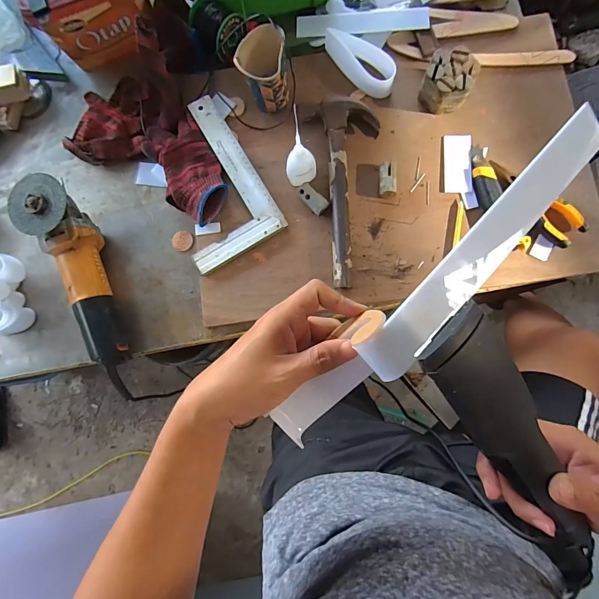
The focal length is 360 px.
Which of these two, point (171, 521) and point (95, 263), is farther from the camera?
point (95, 263)

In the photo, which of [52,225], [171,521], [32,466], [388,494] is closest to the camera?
[171,521]

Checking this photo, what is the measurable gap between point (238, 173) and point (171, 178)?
0.348 ft

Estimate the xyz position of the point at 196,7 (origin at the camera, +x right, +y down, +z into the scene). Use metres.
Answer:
(-0.164, -0.465, 0.568)

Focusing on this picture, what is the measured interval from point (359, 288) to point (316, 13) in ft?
1.584

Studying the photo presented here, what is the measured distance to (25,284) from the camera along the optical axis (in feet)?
1.920

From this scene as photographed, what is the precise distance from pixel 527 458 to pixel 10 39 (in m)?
0.762

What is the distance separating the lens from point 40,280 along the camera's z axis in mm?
591

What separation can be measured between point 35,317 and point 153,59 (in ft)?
1.442

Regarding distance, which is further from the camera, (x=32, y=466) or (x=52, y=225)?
(x=32, y=466)

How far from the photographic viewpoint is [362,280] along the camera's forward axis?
529 mm

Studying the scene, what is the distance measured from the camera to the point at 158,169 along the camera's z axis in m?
0.570

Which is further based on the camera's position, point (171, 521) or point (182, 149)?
point (182, 149)

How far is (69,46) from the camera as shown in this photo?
58.2 centimetres

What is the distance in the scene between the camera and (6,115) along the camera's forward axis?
1.995ft

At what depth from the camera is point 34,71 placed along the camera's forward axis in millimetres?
624

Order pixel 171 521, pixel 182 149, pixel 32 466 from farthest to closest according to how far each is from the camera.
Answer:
pixel 32 466
pixel 182 149
pixel 171 521

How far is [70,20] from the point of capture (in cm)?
54.2

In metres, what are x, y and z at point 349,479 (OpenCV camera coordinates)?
(0.062, 0.222, 0.440)

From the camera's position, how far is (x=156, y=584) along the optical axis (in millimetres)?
265

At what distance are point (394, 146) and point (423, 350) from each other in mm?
435

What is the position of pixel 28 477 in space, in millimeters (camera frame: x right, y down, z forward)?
(-959, 630, 1260)

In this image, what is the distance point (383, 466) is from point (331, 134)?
0.472 m
